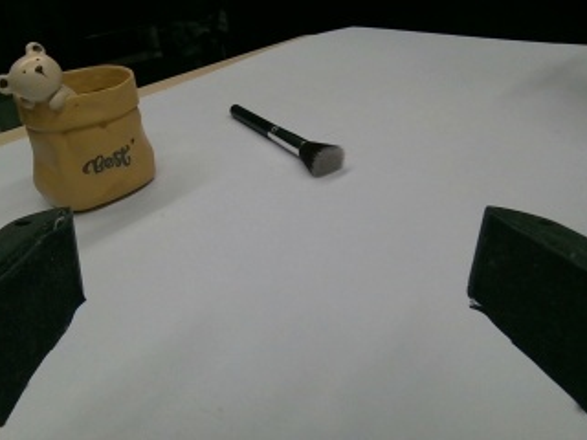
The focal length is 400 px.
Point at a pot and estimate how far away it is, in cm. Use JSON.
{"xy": [87, 138], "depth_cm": 24.7}
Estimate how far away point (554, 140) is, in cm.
30.3
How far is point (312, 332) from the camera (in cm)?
17.3
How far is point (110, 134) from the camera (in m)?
0.255
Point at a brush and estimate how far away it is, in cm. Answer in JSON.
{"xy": [287, 140], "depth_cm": 31.4}
